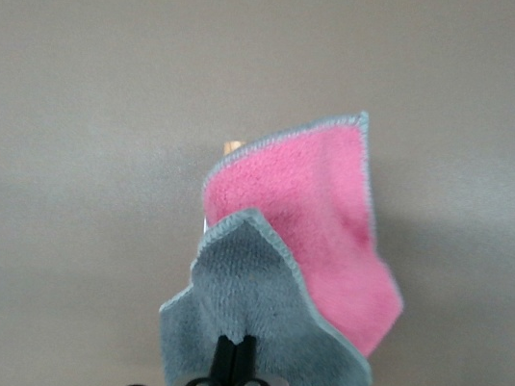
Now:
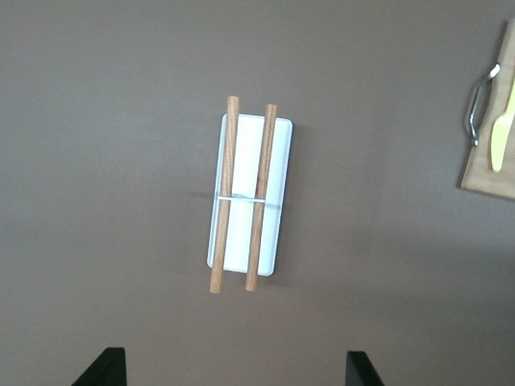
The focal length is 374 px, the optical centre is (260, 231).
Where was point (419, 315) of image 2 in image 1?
out of view
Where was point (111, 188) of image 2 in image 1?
[0, 309]
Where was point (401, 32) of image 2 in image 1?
out of view
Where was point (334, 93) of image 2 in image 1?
[424, 114]
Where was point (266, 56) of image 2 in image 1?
[289, 47]
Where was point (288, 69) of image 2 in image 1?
[333, 71]
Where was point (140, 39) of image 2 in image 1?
[41, 24]
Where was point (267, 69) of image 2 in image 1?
[292, 73]
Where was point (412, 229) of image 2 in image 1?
out of view
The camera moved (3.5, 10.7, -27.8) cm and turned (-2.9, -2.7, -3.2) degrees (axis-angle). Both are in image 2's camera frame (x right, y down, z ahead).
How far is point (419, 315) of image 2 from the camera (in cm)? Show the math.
Same point in image 1: out of view, so can't triangulate
Depth ≈ 58.1 cm
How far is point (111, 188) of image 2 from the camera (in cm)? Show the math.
Same point in image 1: (0, 309)
Lens distortion: small
With the camera's turn undone = (0, 309) rotated by (2.9, 2.7, 3.2) degrees = (24, 274)
Disparity in x = 24 − 111 = -87 px
Pixels from centre = 24 − 260 = -236 px
Depth = (focal length × move right − pixels from centre × move ahead) ÷ disparity = (374 × 3.5 − (-236) × (-27.8)) ÷ (-87) = (1309 − 6560.8) ÷ (-87) = -5251.8 ÷ (-87) = 60.4 cm
